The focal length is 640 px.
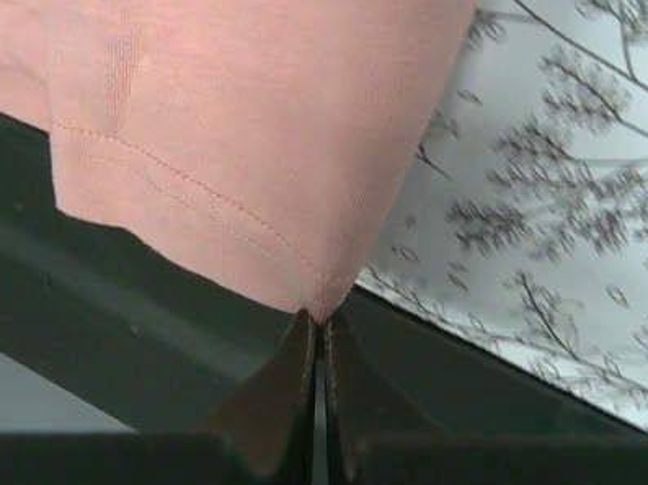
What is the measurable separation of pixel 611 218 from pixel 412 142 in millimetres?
47

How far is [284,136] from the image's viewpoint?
0.15 m

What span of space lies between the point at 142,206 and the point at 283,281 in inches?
1.78

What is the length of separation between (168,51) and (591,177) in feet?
0.33

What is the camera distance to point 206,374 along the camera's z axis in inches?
8.74

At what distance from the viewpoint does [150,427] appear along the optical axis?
0.25 meters

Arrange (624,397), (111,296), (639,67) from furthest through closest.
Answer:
(111,296) → (624,397) → (639,67)

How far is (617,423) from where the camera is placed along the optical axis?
0.549 feet

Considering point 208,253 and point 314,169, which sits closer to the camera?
point 314,169

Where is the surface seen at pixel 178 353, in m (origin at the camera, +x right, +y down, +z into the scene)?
(-0.050, 0.038, 0.222)

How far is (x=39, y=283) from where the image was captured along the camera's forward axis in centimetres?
23.2

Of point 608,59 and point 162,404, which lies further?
point 162,404

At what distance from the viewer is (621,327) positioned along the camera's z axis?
15.3cm

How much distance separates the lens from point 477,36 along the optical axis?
13.1 centimetres

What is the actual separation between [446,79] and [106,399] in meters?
0.19

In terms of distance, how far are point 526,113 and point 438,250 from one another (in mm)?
42

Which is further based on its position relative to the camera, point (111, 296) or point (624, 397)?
point (111, 296)

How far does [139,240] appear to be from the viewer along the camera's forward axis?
201 millimetres

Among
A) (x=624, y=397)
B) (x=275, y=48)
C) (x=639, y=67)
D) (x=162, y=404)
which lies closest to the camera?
(x=639, y=67)

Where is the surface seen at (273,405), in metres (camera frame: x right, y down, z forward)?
(-0.007, 0.023, 0.089)

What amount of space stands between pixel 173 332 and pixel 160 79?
93mm

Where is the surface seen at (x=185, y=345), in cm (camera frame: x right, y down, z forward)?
(-4.7, 3.5, 21.9)

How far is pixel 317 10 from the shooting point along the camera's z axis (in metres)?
0.13
